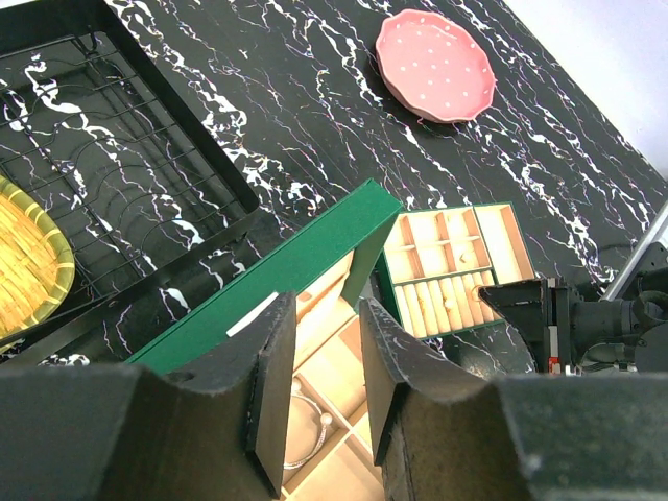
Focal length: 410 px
The lateral offset of the black dish rack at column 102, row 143 from the gripper fingertips is 24.7 cm to the left.
The forward distance from the fingertips along the gripper's pointing direction to the green box at column 358, row 223 is 9.0 cm.
The sideways correction needed to align the end effector with the yellow woven dish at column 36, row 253 is 25.2 cm to the left.
In the pointing direction, the distance still to close between the jaws and the black dish rack is 28.3 cm.
